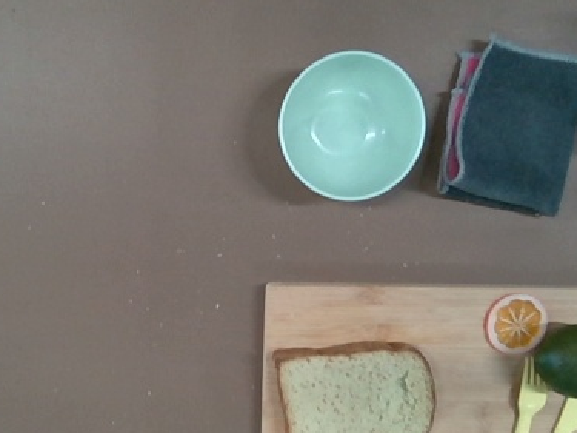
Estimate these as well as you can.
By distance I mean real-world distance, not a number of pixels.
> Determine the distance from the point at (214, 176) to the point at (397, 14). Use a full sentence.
A straight line from the point at (214, 176) to the point at (397, 14) would be 21.4 cm long.
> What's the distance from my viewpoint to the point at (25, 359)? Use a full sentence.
The camera depth at the point at (25, 359) is 53.8 cm.
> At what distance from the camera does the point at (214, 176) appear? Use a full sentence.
The camera sees the point at (214, 176) at a depth of 54.0 cm.
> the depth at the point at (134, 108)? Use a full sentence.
In camera coordinates, the point at (134, 108) has a depth of 52.5 cm.
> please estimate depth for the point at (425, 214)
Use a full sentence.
The distance from the camera to the point at (425, 214) is 56.5 cm.
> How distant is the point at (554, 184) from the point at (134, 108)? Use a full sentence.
The direct distance between the point at (134, 108) and the point at (554, 184) works out to 37.9 cm.
